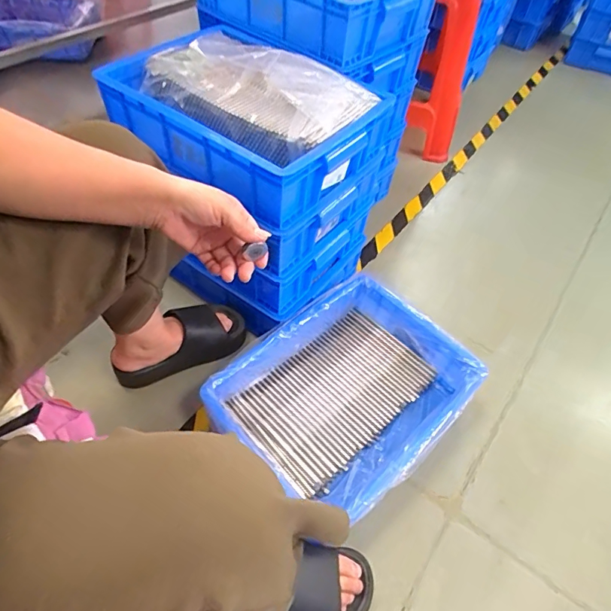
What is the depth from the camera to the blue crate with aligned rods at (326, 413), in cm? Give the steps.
Edge pixels: (439, 326), (286, 495)
True size across the line of sight ≈ 39.9 cm
Size in the image = sqrt((439 - 286)^2 + (495 - 326)^2) = 228 px
Focal length ≈ 450 px
Depth = focal length * true size / size in the image = 450 * 39.9 / 228 = 78.8 cm
